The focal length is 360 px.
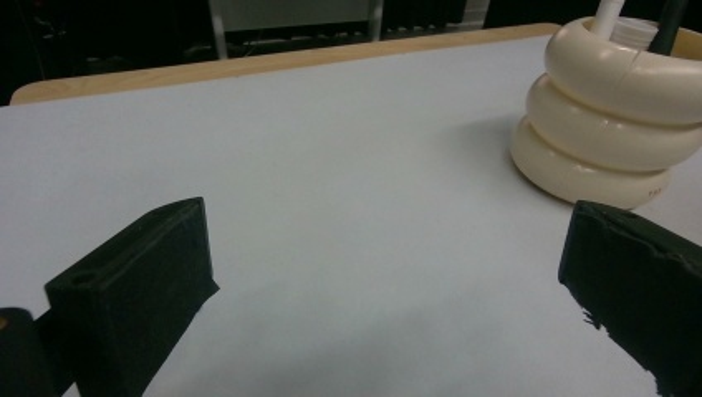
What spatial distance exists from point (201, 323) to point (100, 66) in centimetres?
184.4

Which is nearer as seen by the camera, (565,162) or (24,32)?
(565,162)

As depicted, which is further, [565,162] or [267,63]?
[267,63]

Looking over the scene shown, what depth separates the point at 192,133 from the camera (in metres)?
0.28

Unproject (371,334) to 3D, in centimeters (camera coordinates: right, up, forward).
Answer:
(1.0, -6.3, 16.7)

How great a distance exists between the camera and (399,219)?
0.23m

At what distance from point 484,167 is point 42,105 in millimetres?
365

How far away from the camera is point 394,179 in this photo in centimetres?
25.4

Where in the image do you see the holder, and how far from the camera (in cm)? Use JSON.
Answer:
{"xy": [608, 124], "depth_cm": 20.2}

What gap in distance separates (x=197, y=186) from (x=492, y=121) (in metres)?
0.25

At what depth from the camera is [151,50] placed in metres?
1.52

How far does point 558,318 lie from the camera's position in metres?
0.18

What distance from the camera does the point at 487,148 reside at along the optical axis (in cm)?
29.1

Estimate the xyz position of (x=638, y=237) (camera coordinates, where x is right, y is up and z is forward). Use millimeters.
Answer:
(56, -7, 70)

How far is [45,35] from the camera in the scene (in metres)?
1.27

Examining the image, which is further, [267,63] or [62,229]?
[267,63]

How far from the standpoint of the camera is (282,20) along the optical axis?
165.2 centimetres

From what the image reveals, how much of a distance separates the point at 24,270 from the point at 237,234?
105 mm
